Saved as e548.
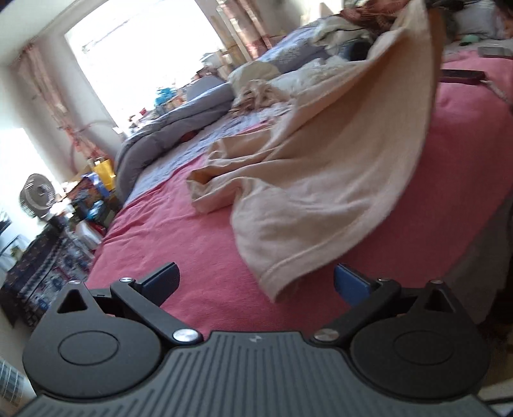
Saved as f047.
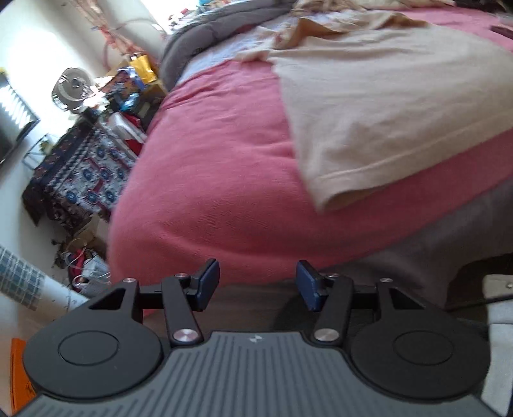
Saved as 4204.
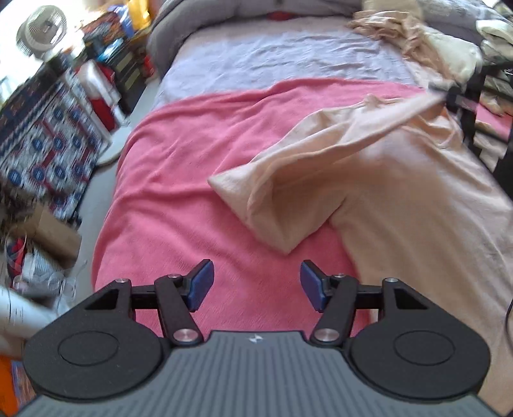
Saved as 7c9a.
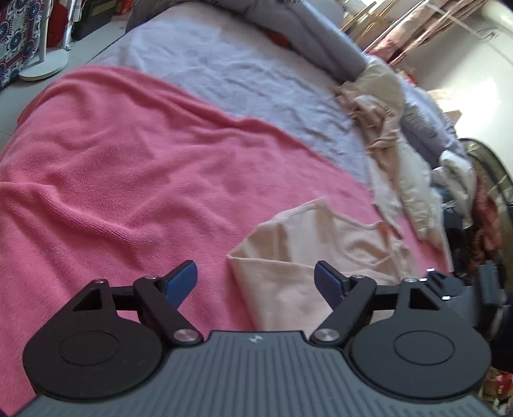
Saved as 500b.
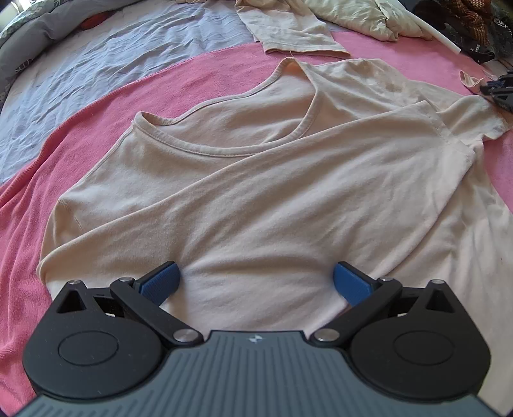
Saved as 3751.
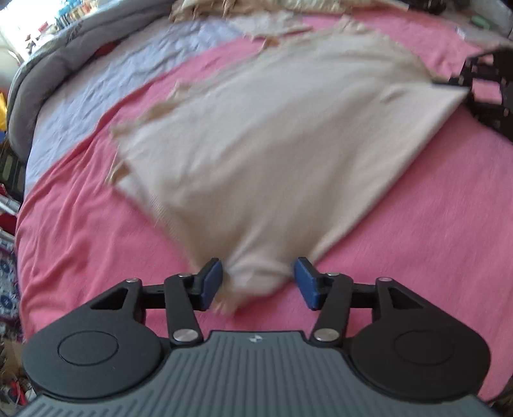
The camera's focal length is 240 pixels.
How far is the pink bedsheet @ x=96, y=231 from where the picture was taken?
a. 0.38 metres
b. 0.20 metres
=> b
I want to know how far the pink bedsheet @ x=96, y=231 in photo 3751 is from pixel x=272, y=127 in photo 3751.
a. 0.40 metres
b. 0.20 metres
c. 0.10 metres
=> b
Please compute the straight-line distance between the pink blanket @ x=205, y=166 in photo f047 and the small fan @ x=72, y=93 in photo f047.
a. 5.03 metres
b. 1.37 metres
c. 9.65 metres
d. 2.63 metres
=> b
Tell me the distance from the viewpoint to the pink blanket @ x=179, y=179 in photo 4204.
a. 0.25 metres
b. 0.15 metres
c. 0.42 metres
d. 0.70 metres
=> a
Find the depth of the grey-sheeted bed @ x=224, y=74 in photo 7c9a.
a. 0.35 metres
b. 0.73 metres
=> a
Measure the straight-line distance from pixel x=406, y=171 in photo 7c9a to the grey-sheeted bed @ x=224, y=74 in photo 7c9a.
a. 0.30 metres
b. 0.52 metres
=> b
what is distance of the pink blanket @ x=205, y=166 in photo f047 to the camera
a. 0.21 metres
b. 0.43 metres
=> a
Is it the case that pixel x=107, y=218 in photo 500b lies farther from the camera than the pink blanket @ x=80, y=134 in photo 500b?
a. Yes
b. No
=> b
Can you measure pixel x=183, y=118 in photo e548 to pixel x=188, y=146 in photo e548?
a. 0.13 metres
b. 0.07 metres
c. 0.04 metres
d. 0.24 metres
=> d
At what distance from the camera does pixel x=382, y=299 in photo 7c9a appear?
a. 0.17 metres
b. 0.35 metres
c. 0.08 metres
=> c
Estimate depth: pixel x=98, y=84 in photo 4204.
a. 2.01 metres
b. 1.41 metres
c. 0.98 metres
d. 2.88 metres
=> c
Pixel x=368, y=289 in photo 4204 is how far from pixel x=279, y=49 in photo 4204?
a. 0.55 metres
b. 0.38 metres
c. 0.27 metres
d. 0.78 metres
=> a
